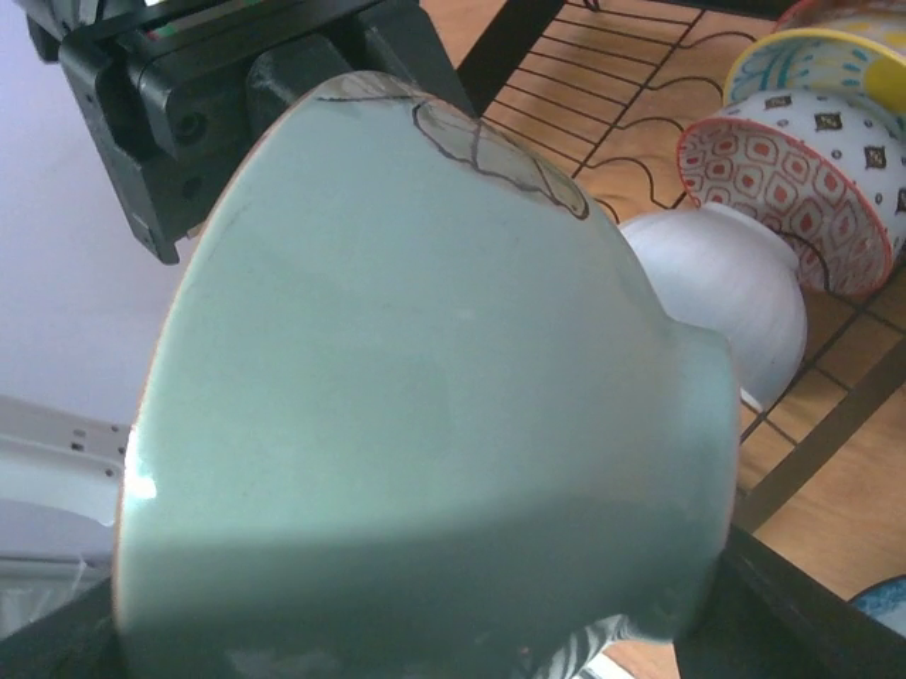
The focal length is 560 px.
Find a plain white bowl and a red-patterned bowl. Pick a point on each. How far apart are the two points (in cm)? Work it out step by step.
Plain white bowl: pixel (722, 275), depth: about 22.9 cm
Red-patterned bowl: pixel (794, 166), depth: about 30.1 cm
Gap in the image plane: about 10.1 cm
Depth gap = 30.1 - 22.9 = 7.2 cm
Total distance = sqrt(gap in the image plane^2 + depth gap^2) = sqrt(10.1^2 + 7.2^2) = 12.4 cm
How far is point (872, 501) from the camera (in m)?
0.26
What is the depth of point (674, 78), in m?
0.41
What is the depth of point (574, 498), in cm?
7.1
